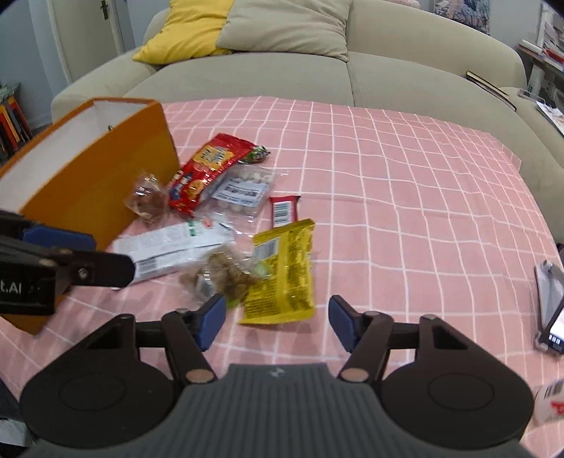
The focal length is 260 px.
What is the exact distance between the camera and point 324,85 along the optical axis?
1.839 ft

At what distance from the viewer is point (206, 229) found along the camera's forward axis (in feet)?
0.892

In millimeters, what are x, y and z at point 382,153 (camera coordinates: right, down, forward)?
(155, -129, 361)

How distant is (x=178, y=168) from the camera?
32.7cm

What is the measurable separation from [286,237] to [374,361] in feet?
0.552

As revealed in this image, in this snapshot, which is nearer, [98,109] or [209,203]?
[209,203]

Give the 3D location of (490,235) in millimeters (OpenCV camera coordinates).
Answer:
(272, -5, 261)

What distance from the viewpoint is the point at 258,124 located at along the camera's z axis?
1.371ft

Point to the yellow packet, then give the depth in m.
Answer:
[286, 271], 0.207 m

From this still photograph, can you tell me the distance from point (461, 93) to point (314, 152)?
66.3cm

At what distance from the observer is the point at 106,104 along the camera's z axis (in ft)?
1.004

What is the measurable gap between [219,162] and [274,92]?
0.354 m

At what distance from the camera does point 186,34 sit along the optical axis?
0.722m

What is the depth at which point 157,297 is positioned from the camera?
0.228 meters

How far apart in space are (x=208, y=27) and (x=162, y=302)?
38.90 inches

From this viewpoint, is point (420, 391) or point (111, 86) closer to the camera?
point (420, 391)

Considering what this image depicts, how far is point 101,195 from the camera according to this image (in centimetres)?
23.3

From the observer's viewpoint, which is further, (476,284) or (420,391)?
(476,284)
